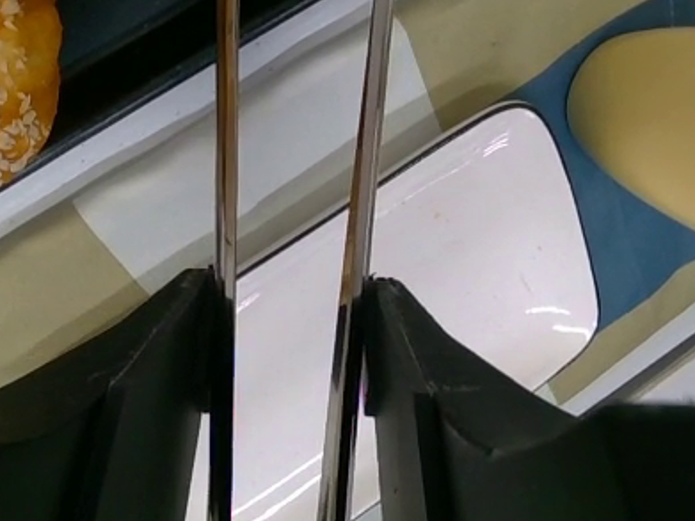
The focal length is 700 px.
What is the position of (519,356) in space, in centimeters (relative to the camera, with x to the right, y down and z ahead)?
(8.4, 4.7, 35.1)

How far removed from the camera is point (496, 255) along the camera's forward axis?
32.3 cm

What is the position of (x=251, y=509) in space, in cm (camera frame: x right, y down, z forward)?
(-4.4, 11.3, 32.3)

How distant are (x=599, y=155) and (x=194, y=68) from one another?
0.19 m

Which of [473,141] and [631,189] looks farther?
[631,189]

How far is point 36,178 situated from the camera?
0.24 metres

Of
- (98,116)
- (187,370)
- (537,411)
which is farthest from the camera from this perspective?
(98,116)

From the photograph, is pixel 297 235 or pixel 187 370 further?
pixel 297 235

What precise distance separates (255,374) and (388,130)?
115 millimetres

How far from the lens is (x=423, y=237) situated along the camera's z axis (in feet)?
0.99

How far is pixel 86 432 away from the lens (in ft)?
0.24

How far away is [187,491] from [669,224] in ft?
1.09

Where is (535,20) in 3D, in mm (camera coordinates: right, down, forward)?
(79, -100, 288)

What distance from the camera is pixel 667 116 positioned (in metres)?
0.27

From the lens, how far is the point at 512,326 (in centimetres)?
34.2

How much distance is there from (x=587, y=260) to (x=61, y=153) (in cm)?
23.8

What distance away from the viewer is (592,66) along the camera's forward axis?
0.31 m

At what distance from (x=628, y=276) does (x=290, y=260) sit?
20.9 cm

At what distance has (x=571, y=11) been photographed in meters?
0.29

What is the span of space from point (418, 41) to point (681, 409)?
25.1cm

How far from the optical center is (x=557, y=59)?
1.004 feet

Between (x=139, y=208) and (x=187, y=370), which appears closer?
(x=187, y=370)

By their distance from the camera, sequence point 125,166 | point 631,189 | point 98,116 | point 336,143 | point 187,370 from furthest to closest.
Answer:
1. point 631,189
2. point 336,143
3. point 125,166
4. point 98,116
5. point 187,370
